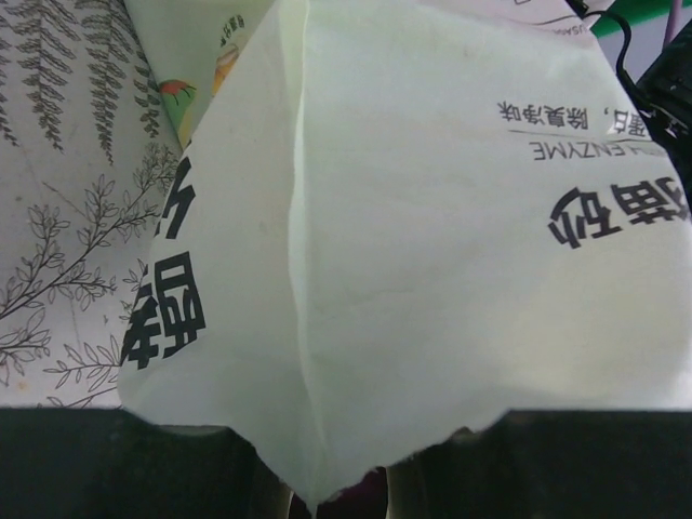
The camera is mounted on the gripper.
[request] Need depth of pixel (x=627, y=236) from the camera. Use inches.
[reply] 2.9 in
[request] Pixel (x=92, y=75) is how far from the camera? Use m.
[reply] 0.137 m
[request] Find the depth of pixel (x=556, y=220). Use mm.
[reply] 75 mm
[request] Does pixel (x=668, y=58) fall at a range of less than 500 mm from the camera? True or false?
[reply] true
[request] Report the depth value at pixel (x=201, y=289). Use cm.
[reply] 7.5 cm
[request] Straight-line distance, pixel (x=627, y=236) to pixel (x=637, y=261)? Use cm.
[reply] 0.4 cm
